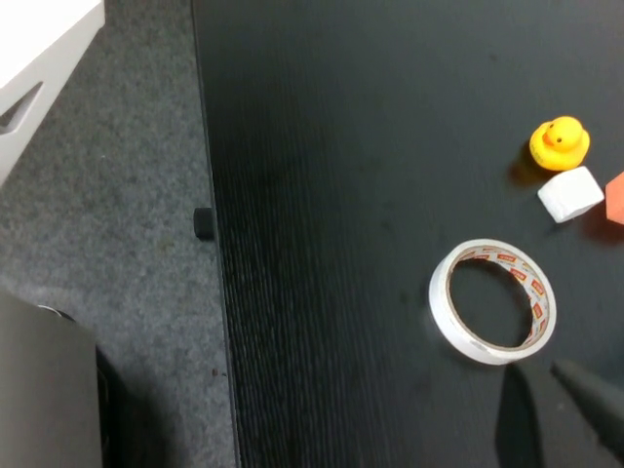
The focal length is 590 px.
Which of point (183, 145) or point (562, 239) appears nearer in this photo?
point (562, 239)

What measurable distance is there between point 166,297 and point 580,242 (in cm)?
76.3

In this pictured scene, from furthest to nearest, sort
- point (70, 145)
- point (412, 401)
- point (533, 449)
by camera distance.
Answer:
point (70, 145) → point (412, 401) → point (533, 449)

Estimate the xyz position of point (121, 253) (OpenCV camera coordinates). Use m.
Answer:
(-0.337, 0.023, 1.090)

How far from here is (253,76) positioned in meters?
0.463

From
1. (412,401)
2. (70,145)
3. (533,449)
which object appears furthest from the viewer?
(70,145)

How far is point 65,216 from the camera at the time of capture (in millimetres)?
1099

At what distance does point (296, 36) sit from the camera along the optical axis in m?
0.489

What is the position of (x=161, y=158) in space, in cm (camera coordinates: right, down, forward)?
(-28.6, -16.5, 118.1)

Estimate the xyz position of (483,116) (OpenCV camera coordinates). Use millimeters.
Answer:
(153, -107, 507)

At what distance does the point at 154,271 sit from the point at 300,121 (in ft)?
2.301

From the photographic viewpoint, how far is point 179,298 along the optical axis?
3.526 feet

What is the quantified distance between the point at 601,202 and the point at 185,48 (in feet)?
3.370

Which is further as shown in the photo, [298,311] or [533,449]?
[298,311]

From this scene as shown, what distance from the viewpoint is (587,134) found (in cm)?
49.6

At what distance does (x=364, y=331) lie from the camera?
41.2 cm

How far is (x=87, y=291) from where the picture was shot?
1.053m

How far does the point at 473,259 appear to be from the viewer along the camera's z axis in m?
0.464

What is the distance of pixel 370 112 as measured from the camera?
478mm

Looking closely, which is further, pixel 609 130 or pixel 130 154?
pixel 130 154

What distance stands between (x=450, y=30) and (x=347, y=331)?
0.299m

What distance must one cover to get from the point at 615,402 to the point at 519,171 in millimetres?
431

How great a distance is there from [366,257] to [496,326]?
0.112 meters
